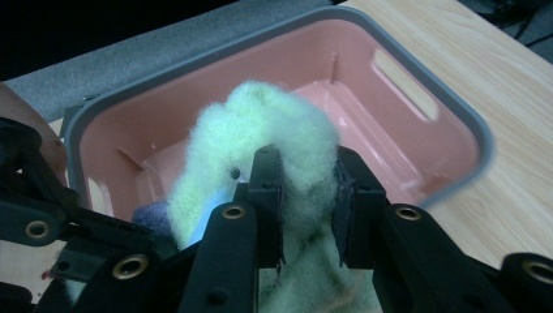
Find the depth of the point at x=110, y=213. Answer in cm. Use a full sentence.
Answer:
Looking through the camera, the point at x=110, y=213 is about 22.2 cm away.
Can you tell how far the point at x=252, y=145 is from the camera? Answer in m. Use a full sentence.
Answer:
Relative to the camera, the point at x=252, y=145 sits at a depth of 0.094 m.
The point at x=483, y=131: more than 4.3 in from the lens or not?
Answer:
yes
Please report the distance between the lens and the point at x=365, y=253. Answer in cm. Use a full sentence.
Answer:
The depth of the point at x=365, y=253 is 7.8 cm.
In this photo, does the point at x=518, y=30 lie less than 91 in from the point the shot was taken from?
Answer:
yes
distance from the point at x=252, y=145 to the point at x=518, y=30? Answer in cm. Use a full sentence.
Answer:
A string stretched from the point at x=252, y=145 to the point at x=518, y=30 would measure 162.7 cm.
